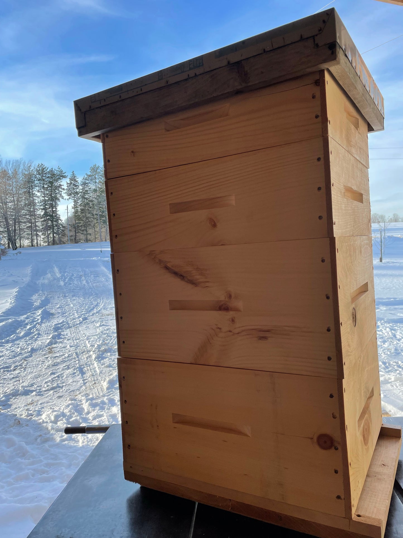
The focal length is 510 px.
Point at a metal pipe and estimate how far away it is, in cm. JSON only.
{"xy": [86, 429], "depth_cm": 135.4}
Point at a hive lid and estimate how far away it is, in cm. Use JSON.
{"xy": [237, 77], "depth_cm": 91.0}
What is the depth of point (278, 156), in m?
0.901
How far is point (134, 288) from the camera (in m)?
1.071
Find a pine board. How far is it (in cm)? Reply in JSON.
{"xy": [228, 446], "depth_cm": 97.7}
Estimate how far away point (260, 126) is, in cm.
91.6
